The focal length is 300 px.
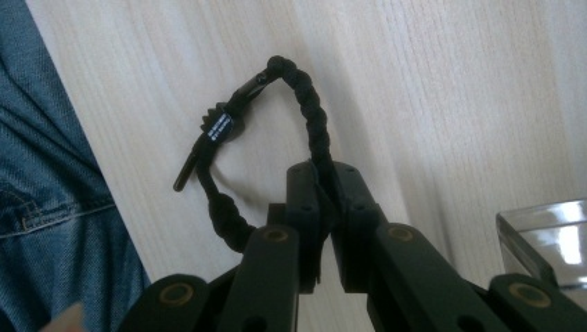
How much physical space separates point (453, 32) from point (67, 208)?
223 millimetres

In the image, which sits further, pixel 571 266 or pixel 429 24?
pixel 429 24

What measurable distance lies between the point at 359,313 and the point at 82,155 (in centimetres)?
20.3

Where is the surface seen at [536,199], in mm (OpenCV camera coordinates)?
(94, 13, 115)

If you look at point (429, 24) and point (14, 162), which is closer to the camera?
point (429, 24)

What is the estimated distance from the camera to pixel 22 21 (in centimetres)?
16.5

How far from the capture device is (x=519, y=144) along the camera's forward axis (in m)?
0.112

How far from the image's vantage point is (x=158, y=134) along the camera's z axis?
0.432 feet

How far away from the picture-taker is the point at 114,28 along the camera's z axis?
0.407 ft

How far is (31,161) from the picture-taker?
0.179 m

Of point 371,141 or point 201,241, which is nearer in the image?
point 371,141

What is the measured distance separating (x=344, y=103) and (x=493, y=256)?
0.088 meters

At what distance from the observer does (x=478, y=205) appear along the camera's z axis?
0.391 feet

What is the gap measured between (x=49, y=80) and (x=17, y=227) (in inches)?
3.57

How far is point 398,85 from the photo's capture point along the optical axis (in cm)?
11.4

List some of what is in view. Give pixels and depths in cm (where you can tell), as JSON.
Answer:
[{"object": "braided black cord", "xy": [313, 130]}, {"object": "small black tag", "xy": [220, 129], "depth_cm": 12.1}]

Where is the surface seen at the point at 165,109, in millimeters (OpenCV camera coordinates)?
(-55, -24, 129)

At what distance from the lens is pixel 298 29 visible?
0.115 meters
